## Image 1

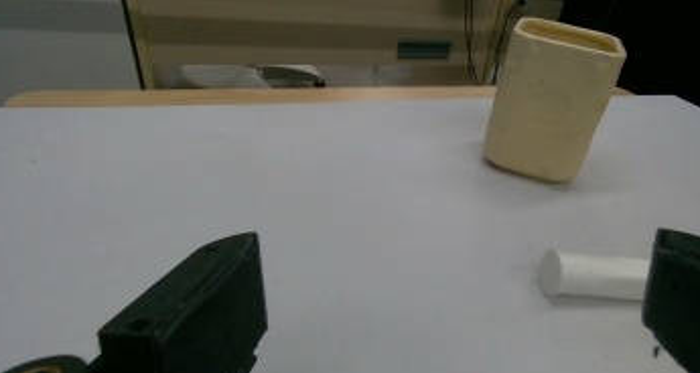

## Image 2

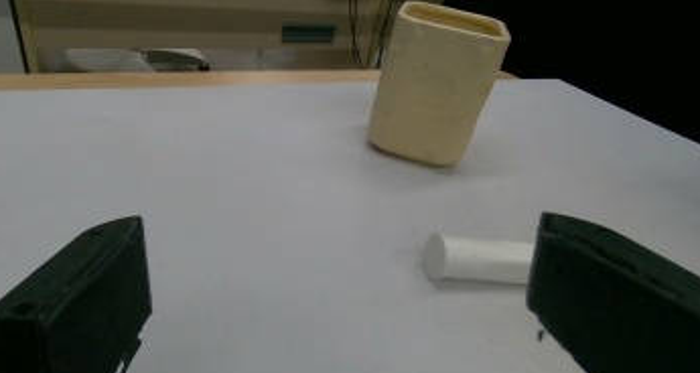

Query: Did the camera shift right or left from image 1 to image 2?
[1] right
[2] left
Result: 1
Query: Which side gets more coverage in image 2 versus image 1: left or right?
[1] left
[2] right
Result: 2
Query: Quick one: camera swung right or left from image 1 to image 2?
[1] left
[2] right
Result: 2
